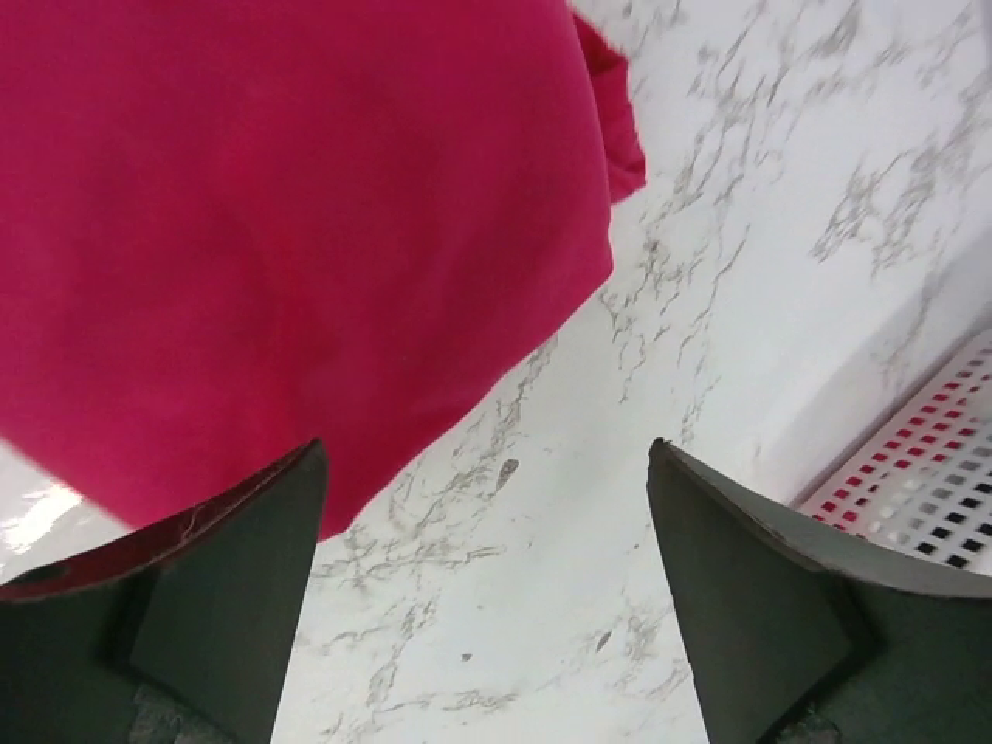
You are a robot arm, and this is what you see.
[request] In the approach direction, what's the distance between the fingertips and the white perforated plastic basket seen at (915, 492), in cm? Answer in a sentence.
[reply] In the pointing direction, the distance still to close between the jaws and the white perforated plastic basket seen at (915, 492) is 6.7 cm.
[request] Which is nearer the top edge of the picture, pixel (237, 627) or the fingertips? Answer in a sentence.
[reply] The fingertips are nearer the top of the picture than pixel (237, 627).
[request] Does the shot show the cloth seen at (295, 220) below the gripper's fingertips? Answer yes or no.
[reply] No.
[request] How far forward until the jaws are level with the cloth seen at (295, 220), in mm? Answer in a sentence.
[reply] Measured along the approach axis, the fingertips are short of the cloth seen at (295, 220) by 47 mm.
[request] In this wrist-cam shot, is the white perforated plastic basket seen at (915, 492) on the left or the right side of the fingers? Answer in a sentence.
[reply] With the gripper as reference, the white perforated plastic basket seen at (915, 492) sits to the right.
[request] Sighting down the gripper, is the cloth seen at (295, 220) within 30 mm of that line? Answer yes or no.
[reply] no
